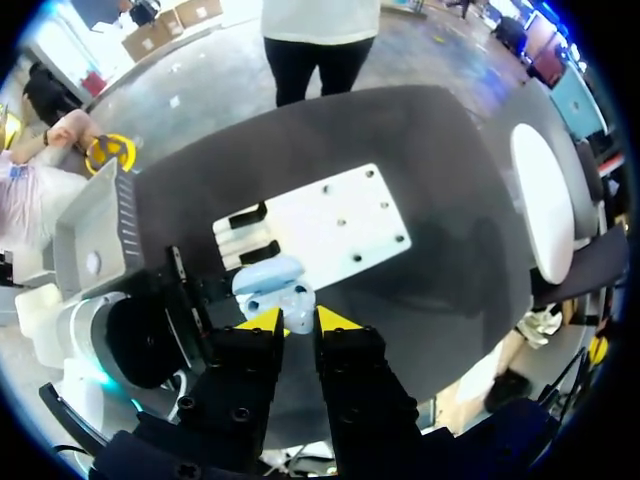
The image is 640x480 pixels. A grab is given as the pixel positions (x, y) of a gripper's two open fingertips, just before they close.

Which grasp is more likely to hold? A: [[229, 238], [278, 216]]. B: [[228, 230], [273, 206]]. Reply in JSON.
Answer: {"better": "B", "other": "slips"}

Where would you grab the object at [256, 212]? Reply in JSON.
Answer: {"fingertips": [[245, 207], [257, 231]]}

